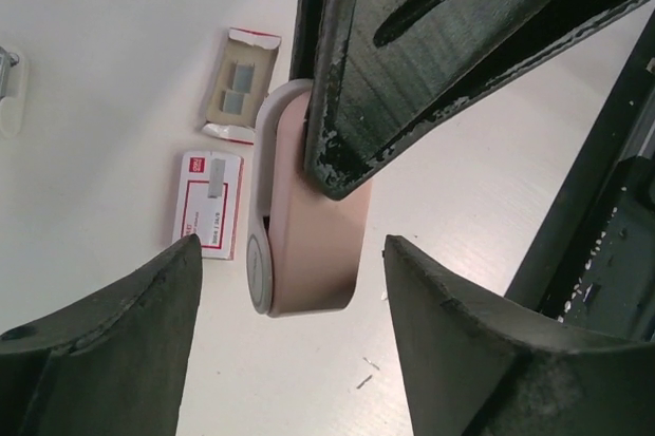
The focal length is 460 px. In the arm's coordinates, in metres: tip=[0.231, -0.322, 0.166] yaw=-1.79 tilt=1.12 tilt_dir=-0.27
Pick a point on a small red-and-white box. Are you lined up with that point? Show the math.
Small red-and-white box: pixel (210, 168)
Going straight down, the gripper lands at: (293, 246)
Gap right in the image ~ -0.041 m
Gap up in the image ~ 0.066 m
Image right, in the arm's axes = (cos(yaw), sin(yaw)) = (cos(-1.79), sin(-1.79)) = (-0.217, -0.976)
Image up, in the arm's axes = (-sin(yaw), cos(yaw)) = (0.976, -0.217)
Move = gap right * image right + gap up * image up = -0.041 * (-0.217, -0.976) + 0.066 * (0.976, -0.217) = (0.073, 0.026) m
Goal = tip + move = (0.231, -0.322) + (0.073, 0.026) = (0.304, -0.296) m
Distance to move = sqrt(0.073**2 + 0.026**2) = 0.077 m
Lined up (within 0.02 m)? 0.077 >= 0.02, so no
